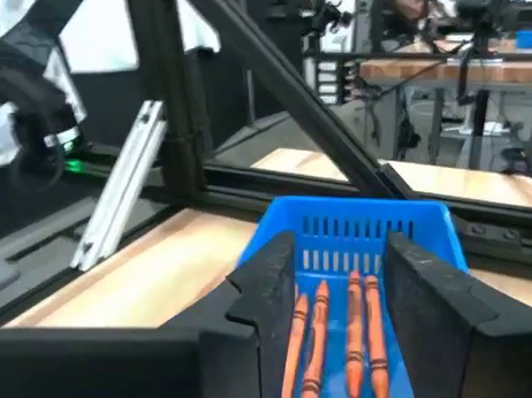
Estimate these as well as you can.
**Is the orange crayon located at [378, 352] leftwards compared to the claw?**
no

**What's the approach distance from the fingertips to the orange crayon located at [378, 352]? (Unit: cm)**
approximately 5.5 centimeters

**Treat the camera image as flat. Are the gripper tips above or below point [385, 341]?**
above

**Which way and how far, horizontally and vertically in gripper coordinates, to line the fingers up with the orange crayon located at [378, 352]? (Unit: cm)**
right: 2.4 centimeters, down: 9.0 centimeters

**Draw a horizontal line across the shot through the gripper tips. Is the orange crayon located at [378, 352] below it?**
yes

